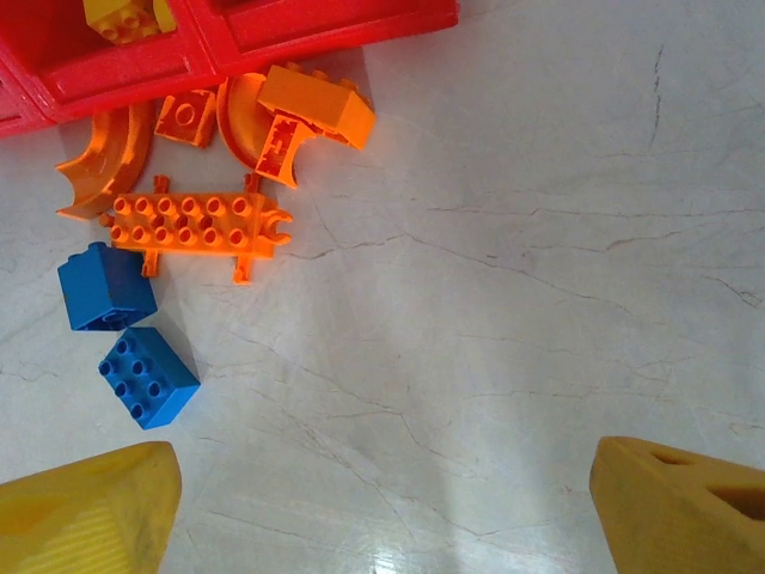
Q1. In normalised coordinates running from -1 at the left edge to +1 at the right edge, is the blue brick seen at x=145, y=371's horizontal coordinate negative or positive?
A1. negative

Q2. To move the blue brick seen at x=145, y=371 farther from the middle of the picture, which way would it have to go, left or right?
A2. left

